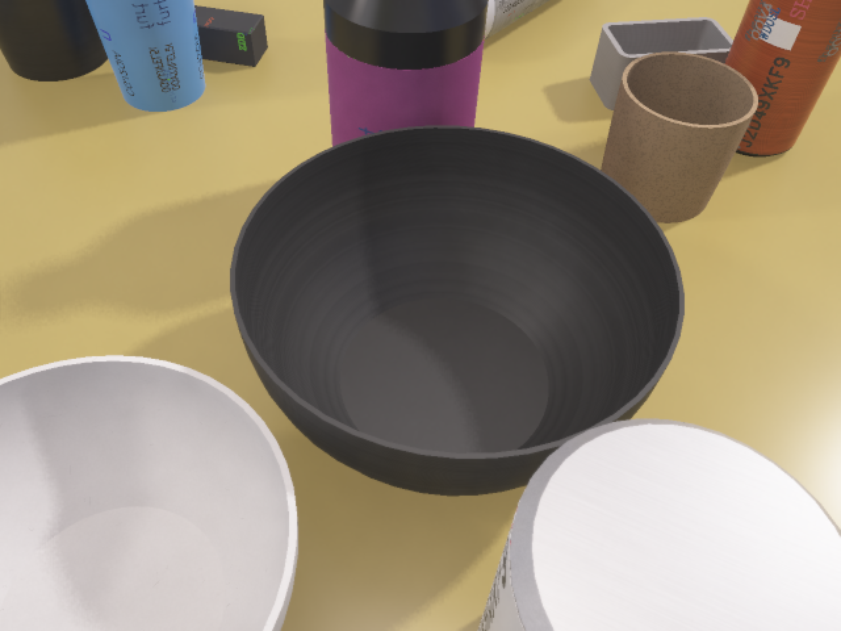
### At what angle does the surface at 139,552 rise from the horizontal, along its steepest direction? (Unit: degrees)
0

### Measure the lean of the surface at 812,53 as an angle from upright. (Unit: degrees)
0

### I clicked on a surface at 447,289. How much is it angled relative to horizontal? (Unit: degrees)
46

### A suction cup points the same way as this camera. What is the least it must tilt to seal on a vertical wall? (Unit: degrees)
50

